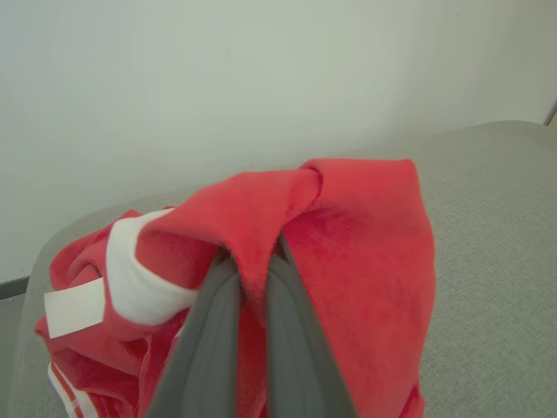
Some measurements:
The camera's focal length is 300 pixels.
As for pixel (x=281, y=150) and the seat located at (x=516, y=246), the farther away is pixel (x=281, y=150).
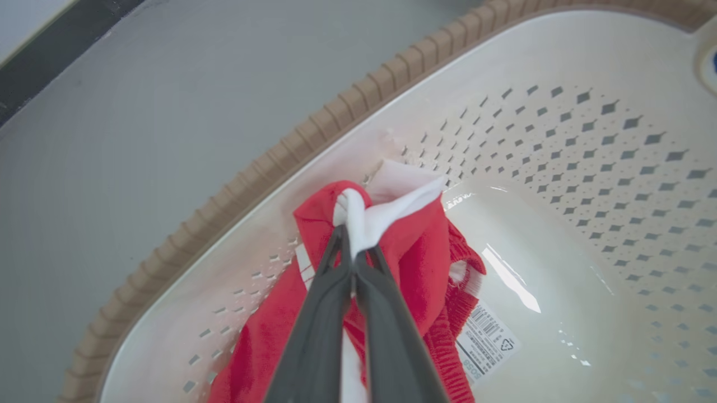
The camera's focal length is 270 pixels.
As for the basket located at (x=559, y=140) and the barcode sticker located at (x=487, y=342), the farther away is the barcode sticker.
